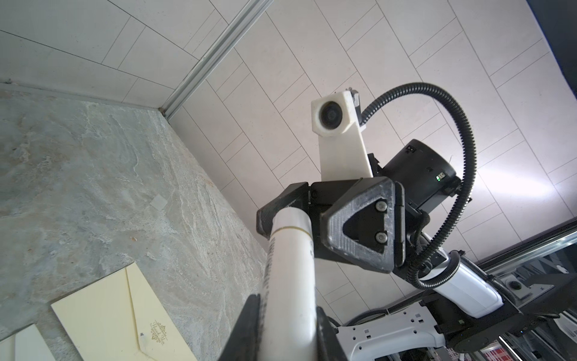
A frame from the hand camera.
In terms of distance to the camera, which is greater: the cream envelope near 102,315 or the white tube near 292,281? cream envelope
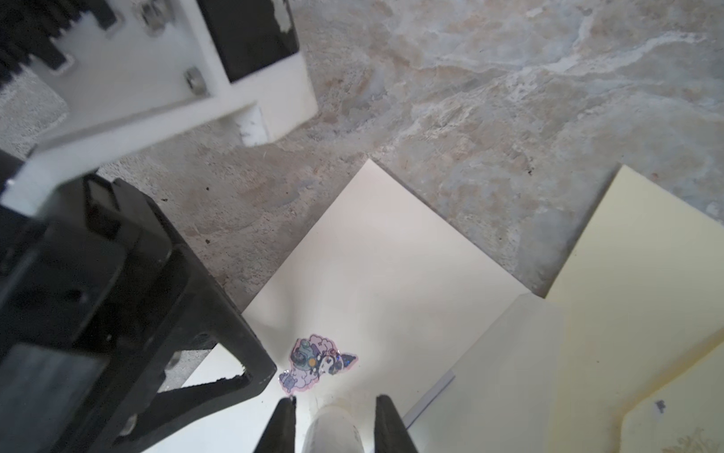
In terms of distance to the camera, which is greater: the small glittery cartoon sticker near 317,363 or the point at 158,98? small glittery cartoon sticker near 317,363
